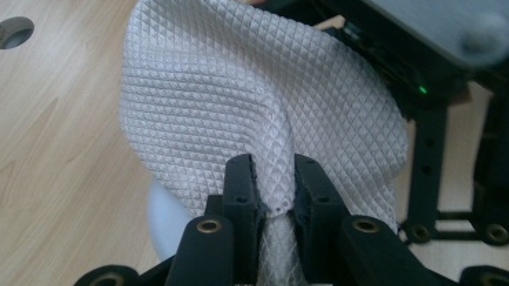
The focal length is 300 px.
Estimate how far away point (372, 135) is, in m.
0.100
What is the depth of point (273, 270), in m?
0.082
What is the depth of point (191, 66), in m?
0.122
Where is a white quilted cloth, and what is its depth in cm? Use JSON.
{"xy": [244, 83], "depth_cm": 11.3}
